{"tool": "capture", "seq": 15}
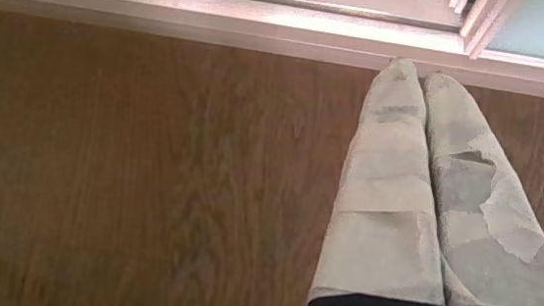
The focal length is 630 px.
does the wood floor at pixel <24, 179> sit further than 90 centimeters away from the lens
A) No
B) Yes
A)

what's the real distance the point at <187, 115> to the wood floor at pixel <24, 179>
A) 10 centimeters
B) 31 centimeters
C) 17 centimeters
C)

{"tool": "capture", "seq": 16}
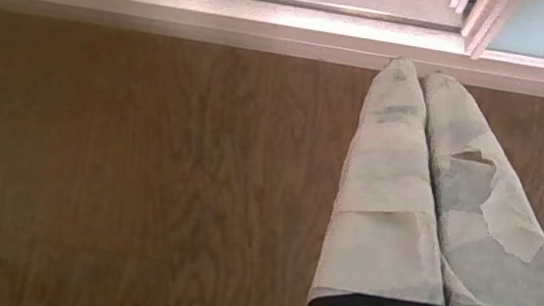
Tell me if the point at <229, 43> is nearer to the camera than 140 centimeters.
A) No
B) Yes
B)

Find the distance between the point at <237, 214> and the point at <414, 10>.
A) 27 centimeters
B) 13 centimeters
A)

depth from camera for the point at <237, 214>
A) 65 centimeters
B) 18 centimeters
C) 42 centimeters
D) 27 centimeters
A)

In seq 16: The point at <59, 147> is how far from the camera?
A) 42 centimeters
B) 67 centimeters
B)

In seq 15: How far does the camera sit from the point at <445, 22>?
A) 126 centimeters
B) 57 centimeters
B)

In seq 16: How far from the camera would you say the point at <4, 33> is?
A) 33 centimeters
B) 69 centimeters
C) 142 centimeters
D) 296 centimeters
B)

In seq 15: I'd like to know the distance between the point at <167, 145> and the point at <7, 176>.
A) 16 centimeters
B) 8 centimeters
A)

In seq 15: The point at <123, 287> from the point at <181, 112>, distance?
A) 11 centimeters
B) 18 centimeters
B)

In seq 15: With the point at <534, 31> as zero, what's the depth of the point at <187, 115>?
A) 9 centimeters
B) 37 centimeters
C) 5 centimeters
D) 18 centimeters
D)

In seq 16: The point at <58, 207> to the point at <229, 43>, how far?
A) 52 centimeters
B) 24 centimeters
B)

